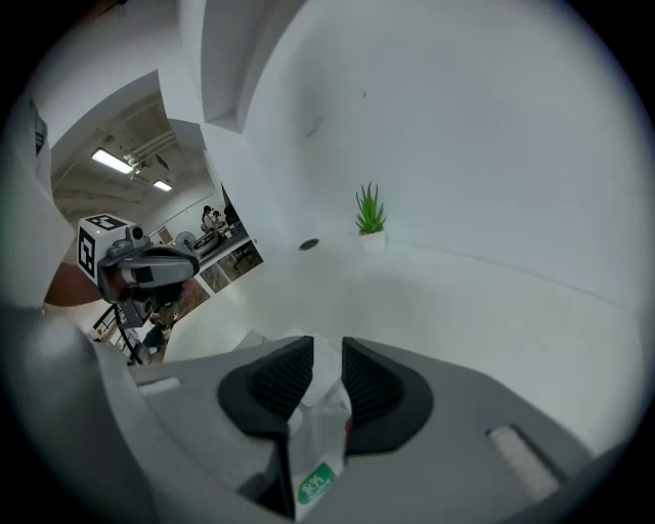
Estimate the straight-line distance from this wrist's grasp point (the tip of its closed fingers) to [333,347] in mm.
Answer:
90

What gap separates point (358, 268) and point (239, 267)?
3.282 meters

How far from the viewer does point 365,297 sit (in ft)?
0.747

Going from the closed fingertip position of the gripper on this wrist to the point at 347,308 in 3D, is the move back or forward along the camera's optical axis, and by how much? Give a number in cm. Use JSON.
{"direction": "forward", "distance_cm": 11.6}

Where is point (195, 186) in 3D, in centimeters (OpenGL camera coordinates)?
(-393.5, 222.4, -350.9)

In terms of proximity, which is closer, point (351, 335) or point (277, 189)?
point (351, 335)

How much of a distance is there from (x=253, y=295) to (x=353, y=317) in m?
0.253

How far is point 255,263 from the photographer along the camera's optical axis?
9.412 feet

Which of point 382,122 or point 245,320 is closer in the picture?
point 382,122

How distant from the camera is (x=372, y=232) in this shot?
0.951ft

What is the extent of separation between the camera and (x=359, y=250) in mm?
343

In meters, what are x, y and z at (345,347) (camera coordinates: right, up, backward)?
(0.012, -0.059, -0.097)

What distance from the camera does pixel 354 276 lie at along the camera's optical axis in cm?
27.5

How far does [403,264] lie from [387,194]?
0.444 ft

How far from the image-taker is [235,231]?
1597 mm

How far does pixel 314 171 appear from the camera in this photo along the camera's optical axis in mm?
396

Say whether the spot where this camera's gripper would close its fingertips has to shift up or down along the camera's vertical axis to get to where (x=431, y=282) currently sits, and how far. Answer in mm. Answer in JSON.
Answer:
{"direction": "up", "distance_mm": 22}

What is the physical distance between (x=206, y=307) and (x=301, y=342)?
43.7 cm

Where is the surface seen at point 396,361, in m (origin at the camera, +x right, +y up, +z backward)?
(0.035, -0.052, -0.068)

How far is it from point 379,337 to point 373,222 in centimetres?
20.0

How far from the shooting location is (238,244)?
124.3 centimetres

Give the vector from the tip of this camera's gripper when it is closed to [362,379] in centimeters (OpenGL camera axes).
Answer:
(2.8, -1.8, 2.8)

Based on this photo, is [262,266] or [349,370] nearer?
[349,370]

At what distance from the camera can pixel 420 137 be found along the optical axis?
0.546ft

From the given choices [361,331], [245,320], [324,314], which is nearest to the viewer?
[361,331]

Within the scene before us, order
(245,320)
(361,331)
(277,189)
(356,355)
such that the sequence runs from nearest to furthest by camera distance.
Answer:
(356,355), (361,331), (245,320), (277,189)

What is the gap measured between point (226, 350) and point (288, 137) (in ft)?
1.843
